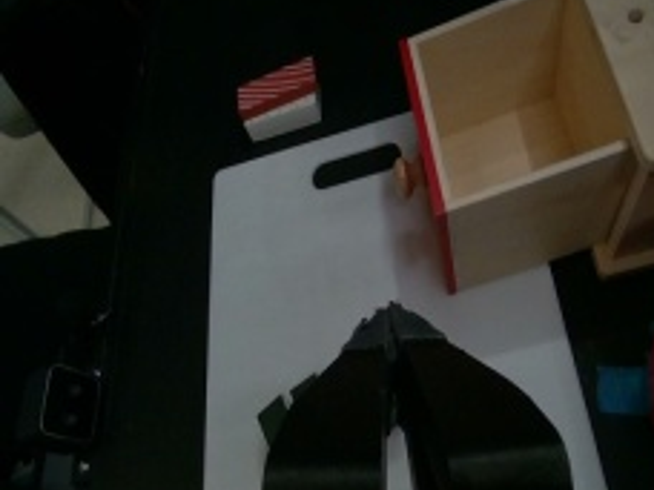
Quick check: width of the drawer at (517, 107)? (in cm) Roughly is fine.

Maybe 12 cm.

